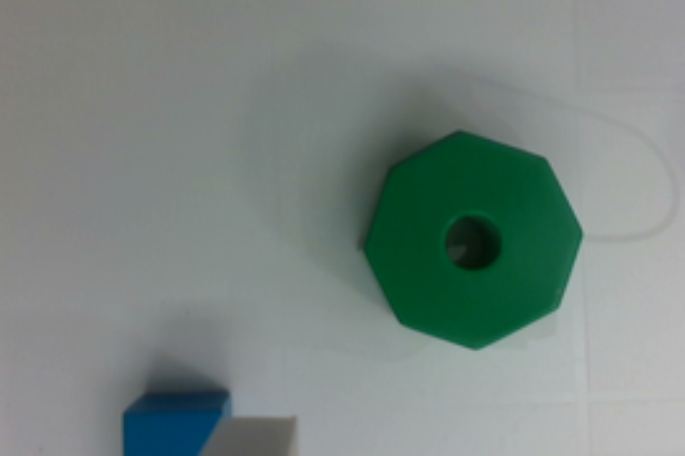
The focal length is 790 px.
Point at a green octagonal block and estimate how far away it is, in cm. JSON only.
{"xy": [472, 243], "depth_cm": 24.7}
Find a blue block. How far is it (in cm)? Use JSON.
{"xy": [168, 426], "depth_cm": 23.2}
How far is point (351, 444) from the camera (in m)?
0.259
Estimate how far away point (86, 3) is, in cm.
25.8
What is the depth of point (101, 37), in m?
0.258
